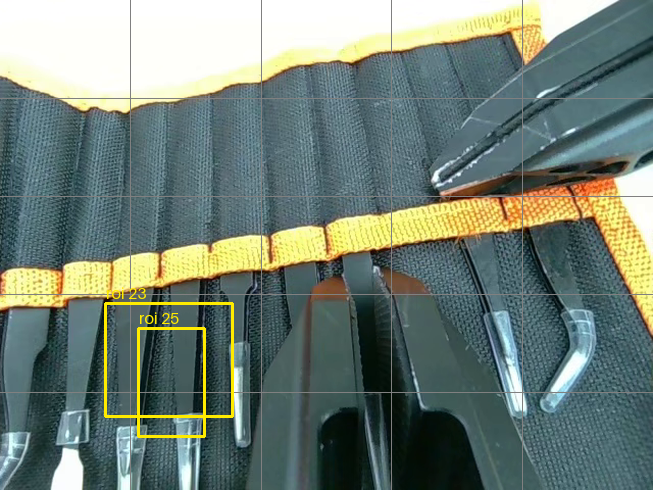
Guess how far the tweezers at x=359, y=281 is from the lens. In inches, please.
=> 3.8 inches.
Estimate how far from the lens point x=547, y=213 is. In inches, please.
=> 4.0 inches.
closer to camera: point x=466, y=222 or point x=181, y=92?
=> Point x=466, y=222.
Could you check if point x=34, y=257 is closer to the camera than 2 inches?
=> No.
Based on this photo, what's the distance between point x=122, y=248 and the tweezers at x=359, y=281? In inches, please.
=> 2.6 inches.
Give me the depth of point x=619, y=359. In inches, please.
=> 3.6 inches.
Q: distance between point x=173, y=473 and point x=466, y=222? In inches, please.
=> 3.6 inches.
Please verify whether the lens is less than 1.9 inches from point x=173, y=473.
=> No.
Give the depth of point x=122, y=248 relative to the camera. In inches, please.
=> 4.3 inches.
